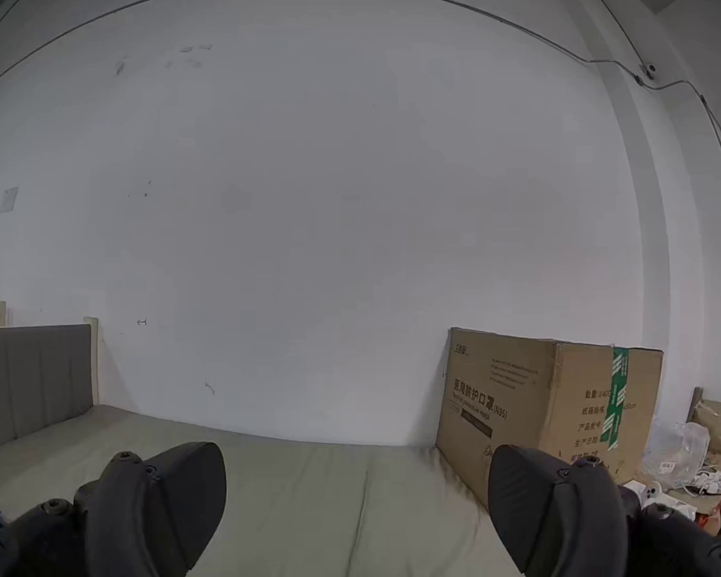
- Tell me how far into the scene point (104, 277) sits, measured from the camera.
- About 993 mm.
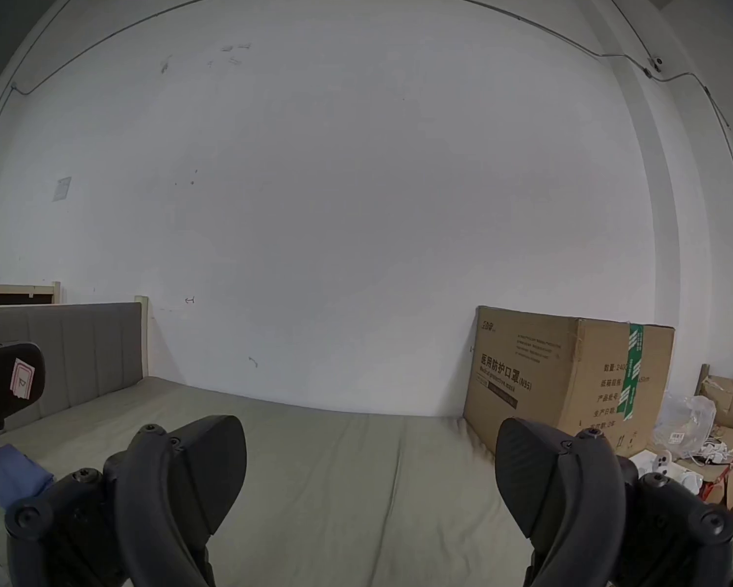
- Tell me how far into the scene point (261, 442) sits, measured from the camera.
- About 742 mm.
